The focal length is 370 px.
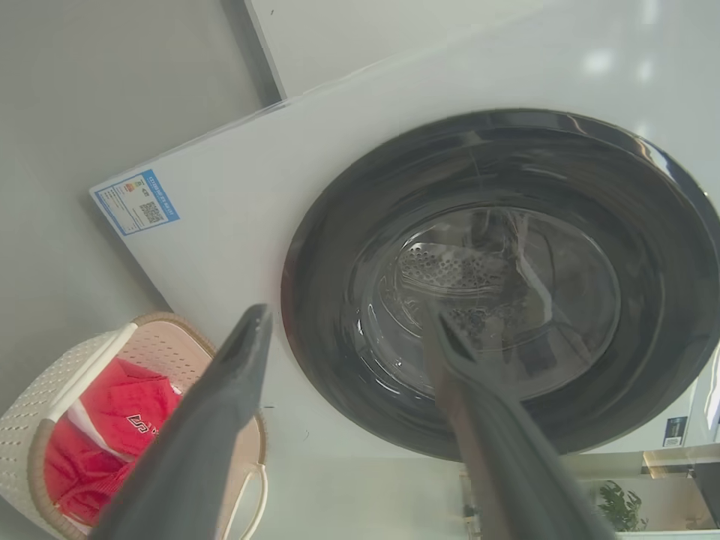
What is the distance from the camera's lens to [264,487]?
1.671ft

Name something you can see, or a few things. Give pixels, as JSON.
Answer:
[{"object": "green plant", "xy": [614, 499]}]

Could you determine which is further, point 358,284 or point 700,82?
point 358,284

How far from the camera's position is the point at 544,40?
310 mm

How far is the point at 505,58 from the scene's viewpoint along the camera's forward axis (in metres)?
0.32

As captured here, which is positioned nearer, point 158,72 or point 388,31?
point 158,72

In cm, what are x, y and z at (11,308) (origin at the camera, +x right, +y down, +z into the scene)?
(-40.2, 4.4, 40.0)

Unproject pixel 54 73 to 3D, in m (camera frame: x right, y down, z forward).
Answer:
(-0.436, -0.281, 0.507)

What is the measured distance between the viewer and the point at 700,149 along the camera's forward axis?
0.33 metres

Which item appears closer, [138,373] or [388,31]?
[138,373]

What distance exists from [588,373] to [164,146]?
777 mm

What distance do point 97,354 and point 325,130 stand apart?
0.31 meters

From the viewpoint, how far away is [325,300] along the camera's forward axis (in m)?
0.45

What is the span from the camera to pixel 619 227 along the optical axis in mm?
349

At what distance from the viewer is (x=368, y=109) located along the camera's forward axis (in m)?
0.36

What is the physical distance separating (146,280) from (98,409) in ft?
0.76

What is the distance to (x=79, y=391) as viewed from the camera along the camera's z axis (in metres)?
0.31

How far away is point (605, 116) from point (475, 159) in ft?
0.38
